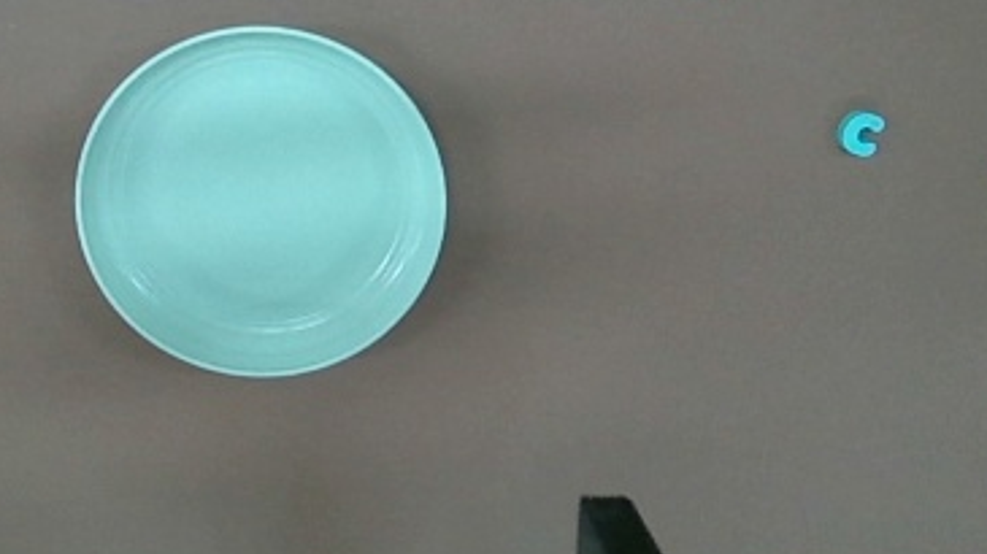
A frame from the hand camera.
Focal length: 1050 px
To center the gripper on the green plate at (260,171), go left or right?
Easy: left.
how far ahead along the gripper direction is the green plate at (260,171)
About 414 mm.
